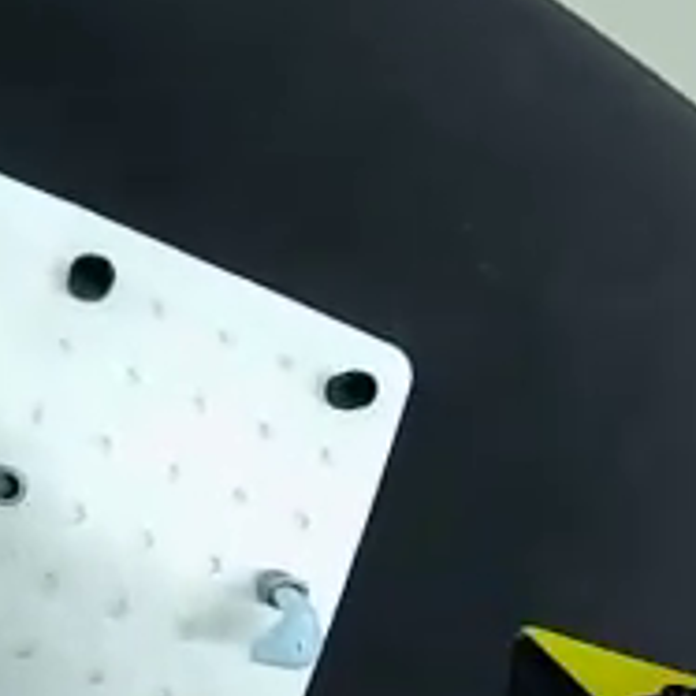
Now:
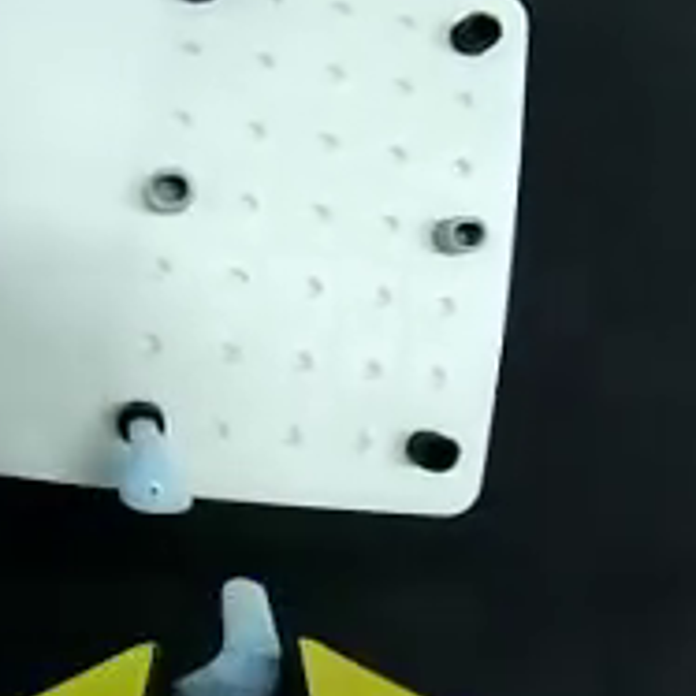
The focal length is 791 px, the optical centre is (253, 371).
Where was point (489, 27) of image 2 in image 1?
[365, 386]
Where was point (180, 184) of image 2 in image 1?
[13, 482]
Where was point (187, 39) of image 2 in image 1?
[62, 335]
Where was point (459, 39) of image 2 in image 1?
[332, 392]
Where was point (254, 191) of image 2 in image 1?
[87, 503]
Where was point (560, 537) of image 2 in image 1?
out of view
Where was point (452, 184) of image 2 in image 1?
[288, 536]
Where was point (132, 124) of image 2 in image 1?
out of view
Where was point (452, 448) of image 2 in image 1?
out of view
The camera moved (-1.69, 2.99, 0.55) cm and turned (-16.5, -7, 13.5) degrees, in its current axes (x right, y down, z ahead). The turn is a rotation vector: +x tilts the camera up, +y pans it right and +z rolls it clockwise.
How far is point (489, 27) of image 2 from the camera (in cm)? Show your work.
Same point in image 1: (365, 386)
Lens distortion: too large to triangulate
Estimated depth ≈ 20.4 cm
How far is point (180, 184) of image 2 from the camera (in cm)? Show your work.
Same point in image 1: (13, 482)
Lens distortion: too large to triangulate
Estimated depth ≈ 20.0 cm
